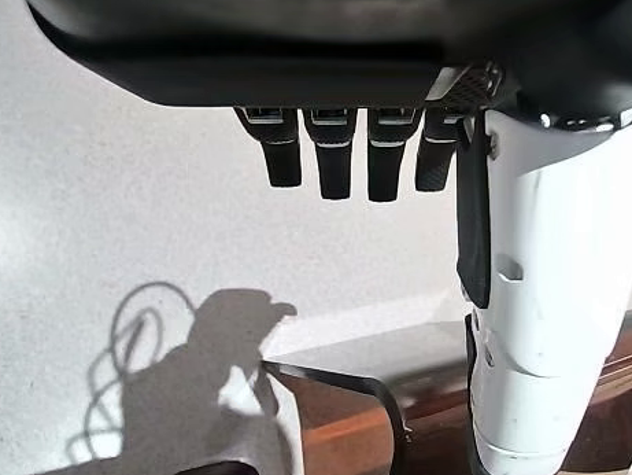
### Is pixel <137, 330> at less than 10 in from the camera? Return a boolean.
False

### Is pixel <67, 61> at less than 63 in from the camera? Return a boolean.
True

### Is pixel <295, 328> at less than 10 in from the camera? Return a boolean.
False

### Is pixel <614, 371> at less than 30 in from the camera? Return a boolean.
True

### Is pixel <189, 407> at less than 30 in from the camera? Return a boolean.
True

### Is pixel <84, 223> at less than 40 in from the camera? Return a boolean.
True

